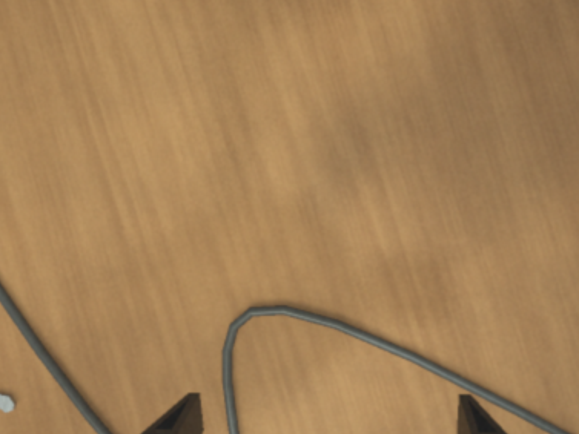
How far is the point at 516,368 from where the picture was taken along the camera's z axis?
0.782 ft

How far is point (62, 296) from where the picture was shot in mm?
266

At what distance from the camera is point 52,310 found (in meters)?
0.266

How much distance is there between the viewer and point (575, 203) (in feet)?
0.780

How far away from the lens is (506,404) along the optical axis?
0.768 ft

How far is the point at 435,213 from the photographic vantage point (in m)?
0.245

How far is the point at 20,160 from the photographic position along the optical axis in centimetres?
27.0

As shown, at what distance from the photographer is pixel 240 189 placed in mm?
257

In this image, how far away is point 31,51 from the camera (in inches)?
10.70
